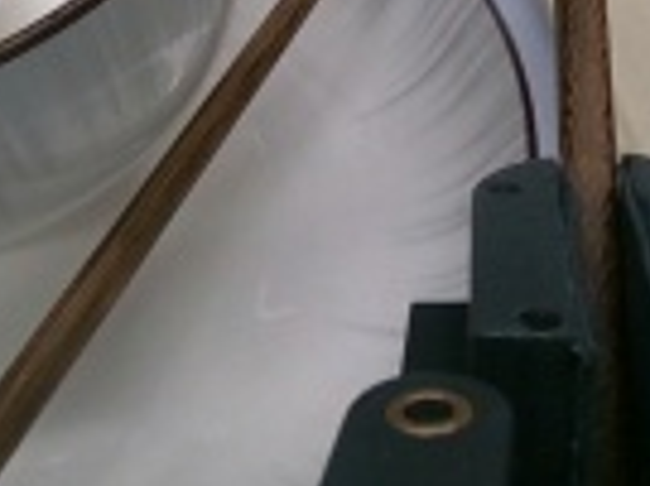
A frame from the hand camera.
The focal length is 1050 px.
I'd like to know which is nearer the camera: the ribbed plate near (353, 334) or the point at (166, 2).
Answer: The point at (166, 2)
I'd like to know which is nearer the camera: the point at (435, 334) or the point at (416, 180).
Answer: The point at (435, 334)
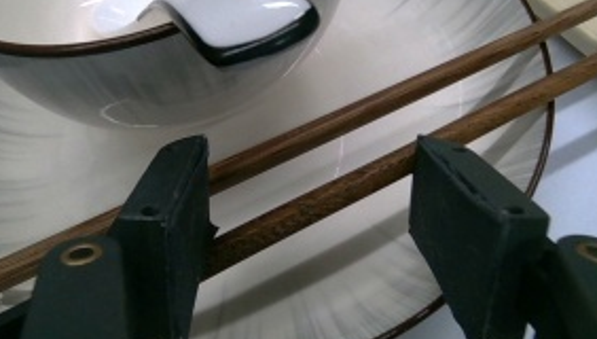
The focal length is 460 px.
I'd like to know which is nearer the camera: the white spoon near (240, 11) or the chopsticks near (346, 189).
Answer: The white spoon
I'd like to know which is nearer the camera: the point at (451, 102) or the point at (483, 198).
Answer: The point at (483, 198)
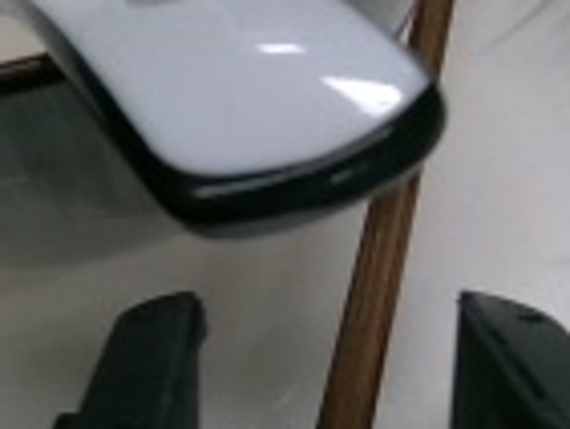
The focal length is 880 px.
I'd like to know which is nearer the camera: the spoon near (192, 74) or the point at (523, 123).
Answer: The spoon near (192, 74)
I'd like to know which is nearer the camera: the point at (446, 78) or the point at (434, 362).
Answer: The point at (434, 362)
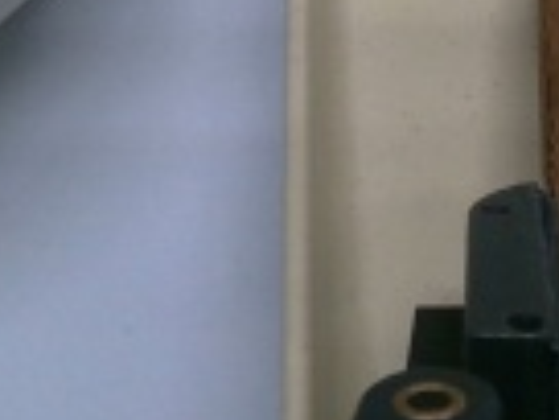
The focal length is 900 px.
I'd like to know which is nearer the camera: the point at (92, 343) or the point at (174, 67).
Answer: The point at (92, 343)
